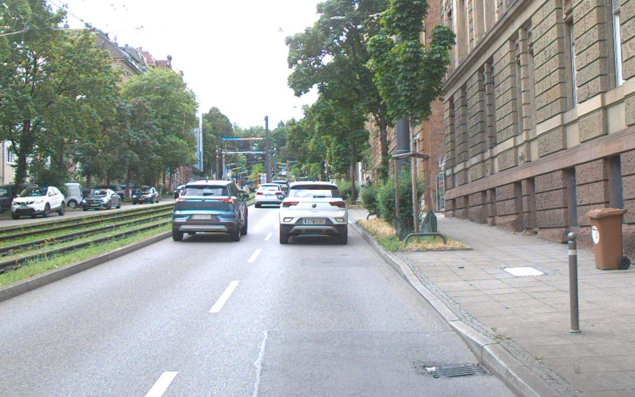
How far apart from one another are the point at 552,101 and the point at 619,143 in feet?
13.0

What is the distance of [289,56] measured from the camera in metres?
26.3

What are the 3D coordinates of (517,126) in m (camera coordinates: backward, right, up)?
(-20.31, 5.21, 1.78)

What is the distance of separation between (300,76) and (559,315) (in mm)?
19287

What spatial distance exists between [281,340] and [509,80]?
48.4 ft

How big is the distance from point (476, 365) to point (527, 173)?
12.7 meters

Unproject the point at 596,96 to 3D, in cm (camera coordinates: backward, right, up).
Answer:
(-1451, 521, 182)

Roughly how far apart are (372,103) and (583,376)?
2118 cm

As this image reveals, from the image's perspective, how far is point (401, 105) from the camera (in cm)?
1780

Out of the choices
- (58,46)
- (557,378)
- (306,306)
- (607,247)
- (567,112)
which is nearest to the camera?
(557,378)

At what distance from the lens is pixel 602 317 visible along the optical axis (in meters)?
8.39

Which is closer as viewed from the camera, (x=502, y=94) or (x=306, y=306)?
(x=306, y=306)

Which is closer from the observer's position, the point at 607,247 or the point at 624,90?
the point at 607,247

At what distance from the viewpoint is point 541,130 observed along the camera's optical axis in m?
18.1

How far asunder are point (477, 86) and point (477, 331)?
58.0 ft

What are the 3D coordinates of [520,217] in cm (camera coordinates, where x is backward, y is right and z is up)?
(-2008, 522, -47)

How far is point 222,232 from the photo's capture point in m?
20.1

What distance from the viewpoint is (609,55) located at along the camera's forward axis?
46.5ft

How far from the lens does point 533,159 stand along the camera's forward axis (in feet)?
62.5

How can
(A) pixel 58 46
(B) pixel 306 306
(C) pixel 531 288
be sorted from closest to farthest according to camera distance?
1. (B) pixel 306 306
2. (C) pixel 531 288
3. (A) pixel 58 46

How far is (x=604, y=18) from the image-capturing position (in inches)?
559

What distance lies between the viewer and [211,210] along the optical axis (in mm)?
19790

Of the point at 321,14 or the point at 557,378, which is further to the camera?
the point at 321,14
